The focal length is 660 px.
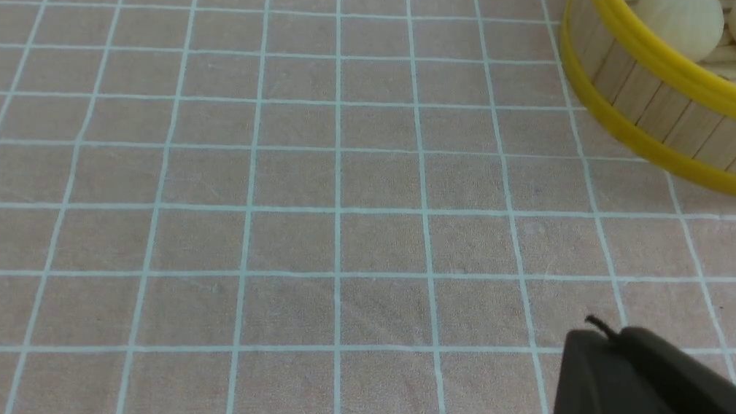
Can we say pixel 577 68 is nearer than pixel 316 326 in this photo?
No

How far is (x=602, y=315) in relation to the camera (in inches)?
12.96

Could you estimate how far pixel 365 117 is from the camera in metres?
0.39

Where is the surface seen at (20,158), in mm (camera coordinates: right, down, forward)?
(-189, -26, 357)

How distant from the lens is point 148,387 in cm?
29.3

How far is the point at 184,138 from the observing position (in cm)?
37.2

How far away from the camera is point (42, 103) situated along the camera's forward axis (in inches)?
14.94

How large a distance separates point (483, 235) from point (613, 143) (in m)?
0.11

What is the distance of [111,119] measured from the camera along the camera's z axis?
1.235ft

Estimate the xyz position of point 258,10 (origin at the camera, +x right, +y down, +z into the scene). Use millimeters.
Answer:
(-73, -131, 438)

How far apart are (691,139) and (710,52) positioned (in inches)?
3.17

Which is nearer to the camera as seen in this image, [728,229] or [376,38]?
[728,229]

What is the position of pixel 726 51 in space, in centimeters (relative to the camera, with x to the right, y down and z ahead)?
(22.0, -9.6, 41.2)

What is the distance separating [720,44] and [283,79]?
270mm

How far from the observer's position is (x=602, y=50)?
15.13 inches

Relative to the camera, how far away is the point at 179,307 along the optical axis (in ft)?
1.03

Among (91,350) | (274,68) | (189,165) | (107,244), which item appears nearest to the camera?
(91,350)

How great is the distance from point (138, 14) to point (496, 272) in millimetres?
281

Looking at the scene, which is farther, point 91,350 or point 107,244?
point 107,244

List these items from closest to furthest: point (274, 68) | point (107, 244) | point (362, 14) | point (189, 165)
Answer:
point (107, 244) < point (189, 165) < point (274, 68) < point (362, 14)

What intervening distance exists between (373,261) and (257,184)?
7.8 centimetres

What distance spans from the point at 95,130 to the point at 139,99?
32 mm

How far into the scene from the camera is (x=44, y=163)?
35.6 centimetres
